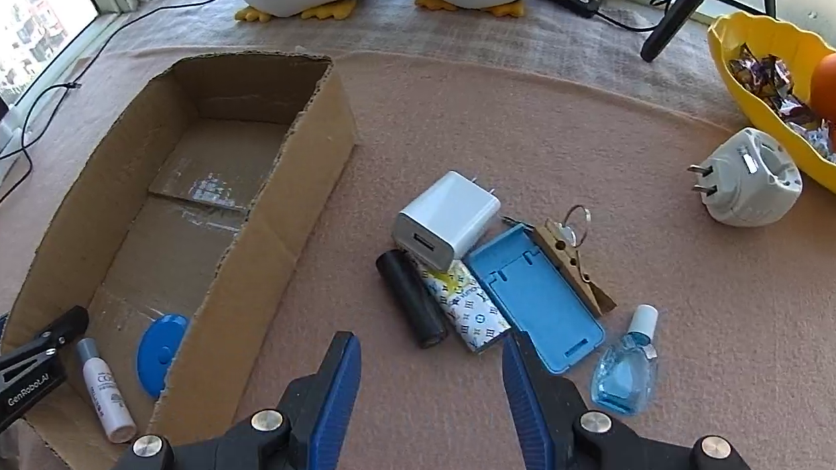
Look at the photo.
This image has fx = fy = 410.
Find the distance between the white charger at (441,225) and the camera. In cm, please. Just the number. 19.3
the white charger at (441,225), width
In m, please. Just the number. 0.036
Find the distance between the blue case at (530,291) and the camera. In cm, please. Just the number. 20.4
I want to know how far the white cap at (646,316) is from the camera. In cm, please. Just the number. 18.3
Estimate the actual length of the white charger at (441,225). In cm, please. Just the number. 5.0
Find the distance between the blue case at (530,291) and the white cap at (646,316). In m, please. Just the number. 0.062
